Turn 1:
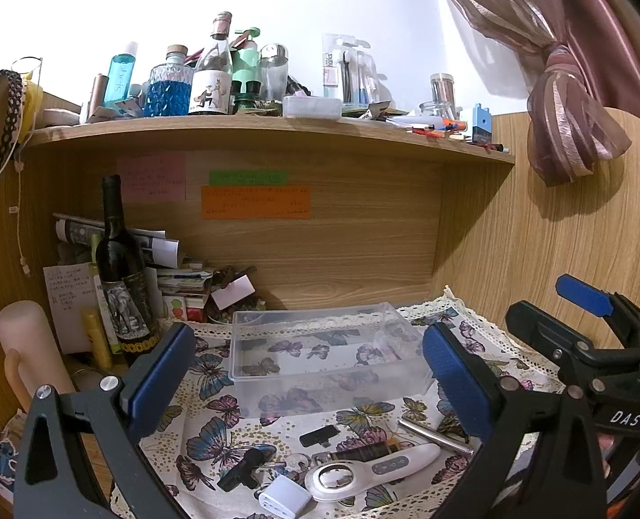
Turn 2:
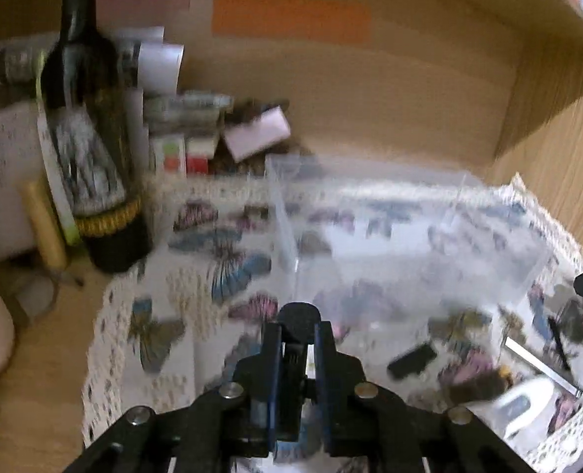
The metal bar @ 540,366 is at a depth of 19 cm.
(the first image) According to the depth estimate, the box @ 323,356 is 43 cm from the camera.
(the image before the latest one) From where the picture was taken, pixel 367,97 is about 46 cm away.
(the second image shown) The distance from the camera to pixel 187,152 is 29 cm.
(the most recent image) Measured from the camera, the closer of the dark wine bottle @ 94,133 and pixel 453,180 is the dark wine bottle @ 94,133.
